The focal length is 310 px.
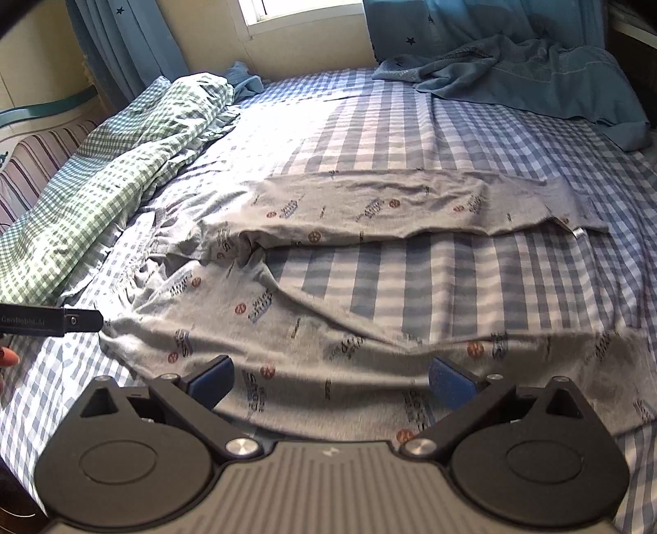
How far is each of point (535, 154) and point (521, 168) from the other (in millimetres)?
59

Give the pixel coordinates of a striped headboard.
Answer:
[37, 164]

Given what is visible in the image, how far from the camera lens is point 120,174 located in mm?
542

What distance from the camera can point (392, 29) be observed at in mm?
787

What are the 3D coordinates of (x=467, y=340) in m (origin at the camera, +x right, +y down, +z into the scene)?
(0.127, 0.051, 0.262)

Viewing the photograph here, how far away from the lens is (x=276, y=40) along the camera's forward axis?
884 mm

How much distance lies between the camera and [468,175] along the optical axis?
446 millimetres

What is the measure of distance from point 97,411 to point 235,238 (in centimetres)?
36.9

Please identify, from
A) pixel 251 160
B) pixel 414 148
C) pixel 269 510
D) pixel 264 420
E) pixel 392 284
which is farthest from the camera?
pixel 251 160

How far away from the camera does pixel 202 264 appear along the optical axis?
43.0cm

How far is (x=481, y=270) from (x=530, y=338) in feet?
0.380

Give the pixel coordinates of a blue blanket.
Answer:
[534, 78]

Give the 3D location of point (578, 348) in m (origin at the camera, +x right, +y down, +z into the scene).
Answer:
(0.248, 0.062, 0.228)

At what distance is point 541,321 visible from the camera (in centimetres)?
27.8

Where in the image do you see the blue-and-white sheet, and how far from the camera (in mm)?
(390, 132), 573 mm

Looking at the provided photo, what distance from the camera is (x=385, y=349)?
284 millimetres

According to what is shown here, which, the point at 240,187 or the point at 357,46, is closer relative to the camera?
the point at 240,187

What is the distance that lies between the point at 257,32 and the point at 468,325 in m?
1.256

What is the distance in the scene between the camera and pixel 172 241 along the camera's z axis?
0.442 metres

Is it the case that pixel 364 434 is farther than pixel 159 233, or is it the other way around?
pixel 159 233
